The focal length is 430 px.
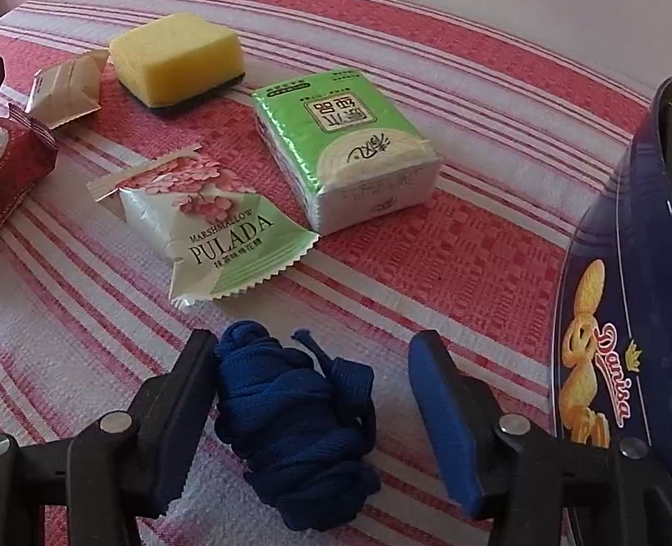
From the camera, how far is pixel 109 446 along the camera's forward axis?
0.062 meters

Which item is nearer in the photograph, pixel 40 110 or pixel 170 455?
pixel 170 455

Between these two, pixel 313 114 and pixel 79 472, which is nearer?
pixel 79 472

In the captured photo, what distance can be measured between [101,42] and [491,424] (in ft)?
1.082

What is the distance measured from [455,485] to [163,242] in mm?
106

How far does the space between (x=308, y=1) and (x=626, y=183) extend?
0.275 metres

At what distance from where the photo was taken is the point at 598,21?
23.6 cm

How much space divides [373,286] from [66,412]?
11.0 cm

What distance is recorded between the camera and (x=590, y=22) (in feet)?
0.787

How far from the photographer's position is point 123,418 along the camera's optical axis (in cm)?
6.9

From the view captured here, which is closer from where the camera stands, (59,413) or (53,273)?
(59,413)

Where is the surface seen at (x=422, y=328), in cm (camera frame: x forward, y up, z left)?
(13.6, -1.8, -2.8)

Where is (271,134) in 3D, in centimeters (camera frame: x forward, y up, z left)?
(15.8, 5.3, 2.5)

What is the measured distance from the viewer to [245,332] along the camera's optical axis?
10.7cm

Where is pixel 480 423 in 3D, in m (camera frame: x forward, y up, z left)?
(0.076, -0.029, -0.028)

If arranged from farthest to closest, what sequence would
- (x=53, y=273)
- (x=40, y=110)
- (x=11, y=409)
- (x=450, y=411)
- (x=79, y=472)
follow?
1. (x=40, y=110)
2. (x=53, y=273)
3. (x=11, y=409)
4. (x=450, y=411)
5. (x=79, y=472)

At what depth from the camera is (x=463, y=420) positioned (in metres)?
0.077

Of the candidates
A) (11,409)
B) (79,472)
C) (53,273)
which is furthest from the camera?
(53,273)

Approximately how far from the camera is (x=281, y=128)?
150mm

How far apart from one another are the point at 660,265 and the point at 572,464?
1.91 inches

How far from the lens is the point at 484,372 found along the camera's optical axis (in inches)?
5.04

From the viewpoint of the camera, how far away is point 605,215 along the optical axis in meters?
0.118

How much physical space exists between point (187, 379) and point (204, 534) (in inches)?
1.98
